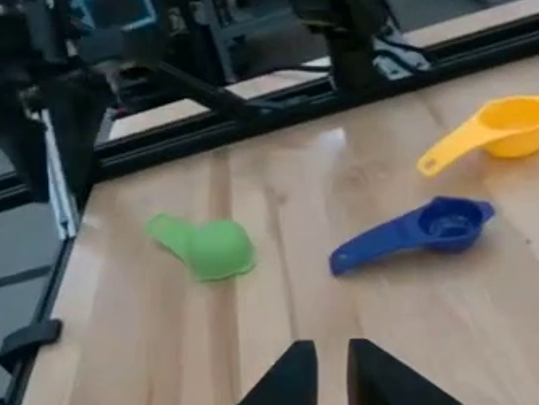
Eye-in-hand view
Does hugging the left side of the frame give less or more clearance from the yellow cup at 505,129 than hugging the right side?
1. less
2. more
2. more

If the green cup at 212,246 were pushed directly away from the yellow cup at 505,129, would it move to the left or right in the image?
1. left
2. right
1. left

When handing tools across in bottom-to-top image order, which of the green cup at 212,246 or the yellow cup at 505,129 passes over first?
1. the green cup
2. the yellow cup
1. the green cup

